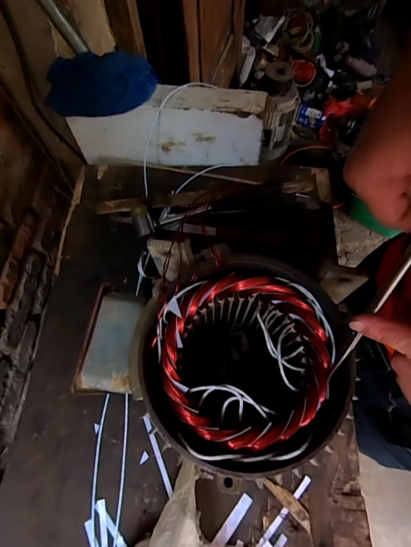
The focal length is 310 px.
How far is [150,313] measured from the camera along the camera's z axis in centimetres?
29.0

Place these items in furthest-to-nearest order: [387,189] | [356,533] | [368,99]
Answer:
[368,99] > [356,533] > [387,189]

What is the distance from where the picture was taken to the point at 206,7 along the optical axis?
37.64 inches

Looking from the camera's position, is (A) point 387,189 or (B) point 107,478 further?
(B) point 107,478

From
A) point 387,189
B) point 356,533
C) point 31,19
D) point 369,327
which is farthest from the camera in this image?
point 31,19

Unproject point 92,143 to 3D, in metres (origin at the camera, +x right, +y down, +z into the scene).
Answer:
(-0.220, -0.254, 0.605)

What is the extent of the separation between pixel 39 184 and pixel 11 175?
0.095m

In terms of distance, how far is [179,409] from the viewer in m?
0.266

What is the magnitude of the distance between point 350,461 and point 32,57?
0.832 meters

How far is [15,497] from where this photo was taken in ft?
1.327

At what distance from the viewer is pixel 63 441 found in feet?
1.412

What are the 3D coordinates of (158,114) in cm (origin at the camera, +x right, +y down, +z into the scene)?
(-8.0, -27.1, 52.6)

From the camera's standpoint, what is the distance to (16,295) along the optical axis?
700 millimetres

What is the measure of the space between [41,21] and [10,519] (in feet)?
2.434

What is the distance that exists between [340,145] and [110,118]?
1.318m

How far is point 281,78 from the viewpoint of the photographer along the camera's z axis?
114.9cm

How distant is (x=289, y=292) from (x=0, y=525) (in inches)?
18.06

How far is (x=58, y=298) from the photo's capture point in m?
0.504

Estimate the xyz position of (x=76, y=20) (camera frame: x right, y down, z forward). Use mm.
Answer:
(-225, -442, 539)

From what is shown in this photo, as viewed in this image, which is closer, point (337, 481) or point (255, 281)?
point (255, 281)

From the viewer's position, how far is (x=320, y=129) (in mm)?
1514

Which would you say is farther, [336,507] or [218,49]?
[218,49]

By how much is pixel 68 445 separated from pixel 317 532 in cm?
33.6
